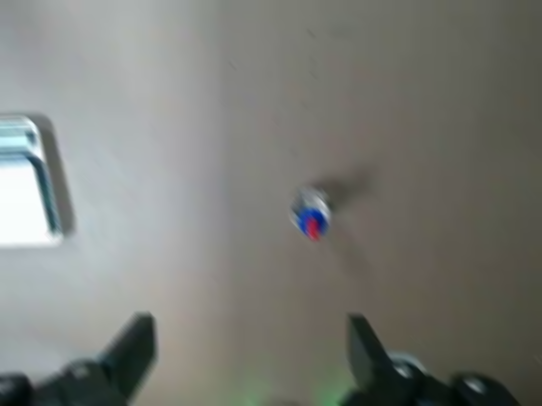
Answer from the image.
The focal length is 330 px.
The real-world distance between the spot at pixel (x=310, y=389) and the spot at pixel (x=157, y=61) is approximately 25.0 in.
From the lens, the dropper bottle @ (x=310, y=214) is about 16.9 in away.
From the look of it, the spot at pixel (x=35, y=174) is 19.8 in from the camera.
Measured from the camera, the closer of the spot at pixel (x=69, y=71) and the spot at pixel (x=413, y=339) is the spot at pixel (x=69, y=71).
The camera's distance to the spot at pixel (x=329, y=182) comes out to 20.6 in.
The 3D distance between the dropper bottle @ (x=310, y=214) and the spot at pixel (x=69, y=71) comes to 16.6 in.
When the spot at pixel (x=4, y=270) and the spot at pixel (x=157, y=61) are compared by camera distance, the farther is the spot at pixel (x=4, y=270).
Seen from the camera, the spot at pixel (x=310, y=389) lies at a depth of 24.7 in.
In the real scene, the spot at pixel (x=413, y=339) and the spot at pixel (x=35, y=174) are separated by 27.3 in, point to point.
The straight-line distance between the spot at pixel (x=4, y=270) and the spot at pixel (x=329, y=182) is 23.3 in.
